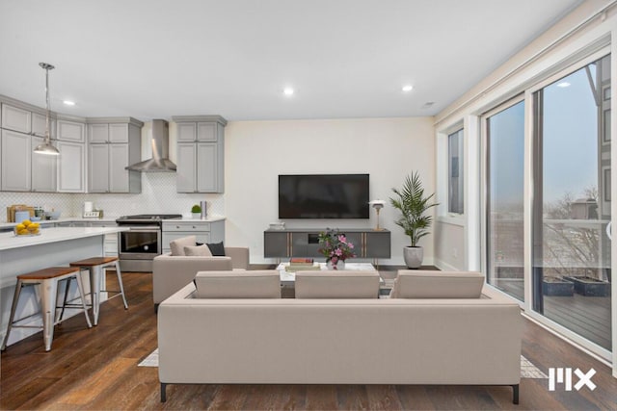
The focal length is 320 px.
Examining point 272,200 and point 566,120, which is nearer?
point 566,120

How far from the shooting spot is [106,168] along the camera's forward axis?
577cm

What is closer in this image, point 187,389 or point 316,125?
point 187,389

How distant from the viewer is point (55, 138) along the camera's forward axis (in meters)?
5.44

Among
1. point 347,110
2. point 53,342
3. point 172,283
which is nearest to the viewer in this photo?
point 53,342

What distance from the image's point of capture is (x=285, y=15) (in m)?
2.62

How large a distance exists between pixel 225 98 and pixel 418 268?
4.21 metres

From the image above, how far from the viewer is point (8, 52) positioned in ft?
10.7

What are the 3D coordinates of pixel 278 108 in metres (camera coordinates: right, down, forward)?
(-0.49, -1.58, 5.15)

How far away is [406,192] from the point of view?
5.54m

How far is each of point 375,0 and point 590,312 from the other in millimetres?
3024

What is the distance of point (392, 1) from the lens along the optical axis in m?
2.43

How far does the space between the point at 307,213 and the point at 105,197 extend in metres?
3.87

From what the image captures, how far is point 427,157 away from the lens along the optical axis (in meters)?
5.77

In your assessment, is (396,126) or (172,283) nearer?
(172,283)

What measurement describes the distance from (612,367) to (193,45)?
4312mm

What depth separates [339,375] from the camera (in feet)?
6.15

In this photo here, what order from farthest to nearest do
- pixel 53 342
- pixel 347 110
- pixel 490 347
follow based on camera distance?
1. pixel 347 110
2. pixel 53 342
3. pixel 490 347

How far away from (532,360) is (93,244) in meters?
4.45

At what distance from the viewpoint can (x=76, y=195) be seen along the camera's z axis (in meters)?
6.09

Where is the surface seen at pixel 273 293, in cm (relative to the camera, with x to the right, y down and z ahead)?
(-22, 56, 201)

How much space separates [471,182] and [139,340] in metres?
4.32

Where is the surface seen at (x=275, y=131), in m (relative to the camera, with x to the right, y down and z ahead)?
(-0.62, -1.39, 5.95)
